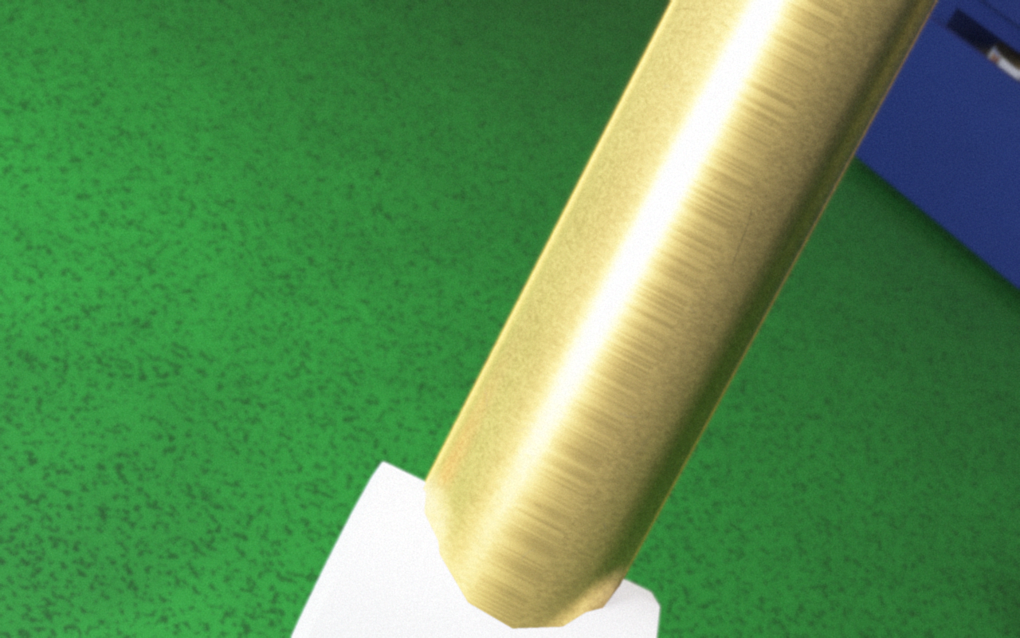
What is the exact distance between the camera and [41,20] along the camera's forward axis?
960 mm

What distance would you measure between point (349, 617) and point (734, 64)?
0.414 ft

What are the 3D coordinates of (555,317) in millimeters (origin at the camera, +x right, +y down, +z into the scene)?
(9, 0, 336)

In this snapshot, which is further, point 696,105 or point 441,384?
point 441,384

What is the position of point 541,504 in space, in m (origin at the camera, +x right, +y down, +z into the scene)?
(0.006, 0.035, 0.337)

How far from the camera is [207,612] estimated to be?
63.9 cm

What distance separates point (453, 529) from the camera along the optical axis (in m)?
0.343

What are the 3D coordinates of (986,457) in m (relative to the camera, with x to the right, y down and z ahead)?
(0.282, 0.082, 1.044)

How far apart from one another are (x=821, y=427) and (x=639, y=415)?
66.5 cm

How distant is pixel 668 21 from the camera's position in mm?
336

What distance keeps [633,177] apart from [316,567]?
0.391 metres

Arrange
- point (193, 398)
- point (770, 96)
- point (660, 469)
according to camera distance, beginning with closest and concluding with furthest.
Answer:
point (770, 96) → point (660, 469) → point (193, 398)

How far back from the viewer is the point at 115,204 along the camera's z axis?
83.9 centimetres

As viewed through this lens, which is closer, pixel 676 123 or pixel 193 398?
pixel 676 123

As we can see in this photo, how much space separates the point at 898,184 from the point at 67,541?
0.832 m

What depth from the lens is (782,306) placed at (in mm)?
1091

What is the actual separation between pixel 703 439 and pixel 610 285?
58.8 cm

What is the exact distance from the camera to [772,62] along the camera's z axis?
31.9cm

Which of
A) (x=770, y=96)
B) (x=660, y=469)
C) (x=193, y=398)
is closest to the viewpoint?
(x=770, y=96)

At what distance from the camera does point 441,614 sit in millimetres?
338

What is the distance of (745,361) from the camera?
1.005 metres

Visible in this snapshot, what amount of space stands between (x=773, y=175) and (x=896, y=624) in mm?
565

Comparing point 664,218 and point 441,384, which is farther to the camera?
point 441,384
